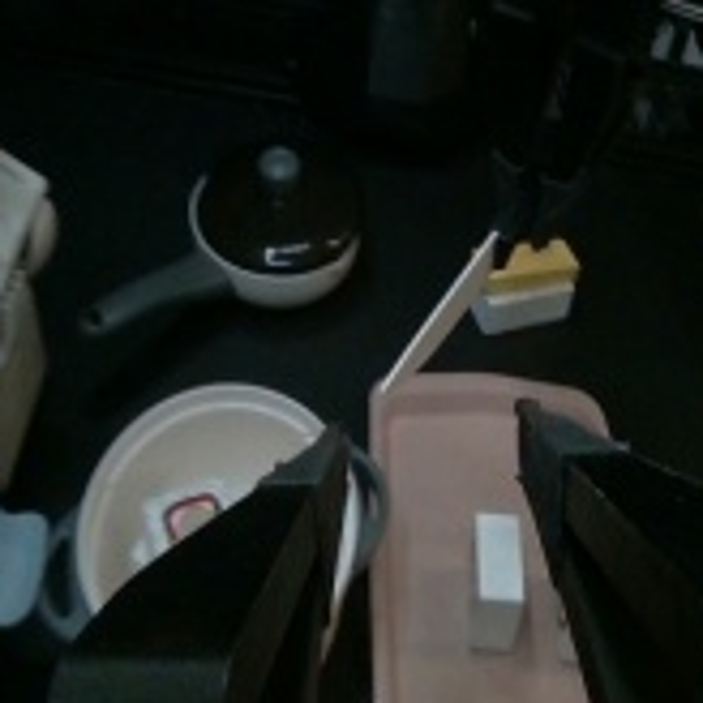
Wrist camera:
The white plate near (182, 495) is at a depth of 13.5 inches.
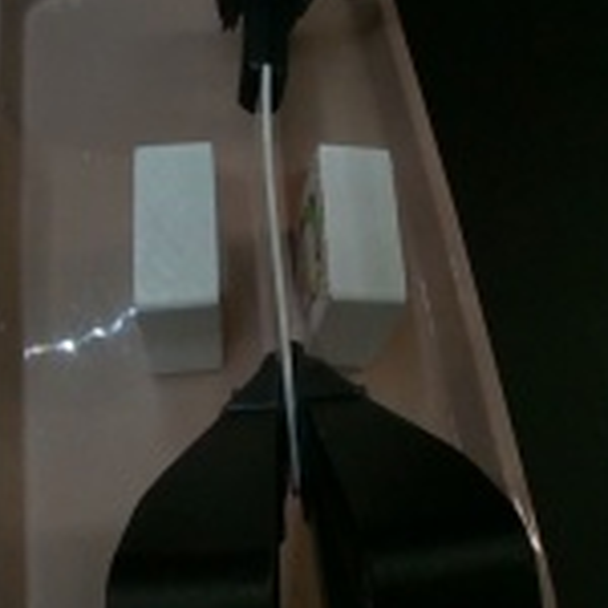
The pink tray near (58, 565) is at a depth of 7.7 inches.
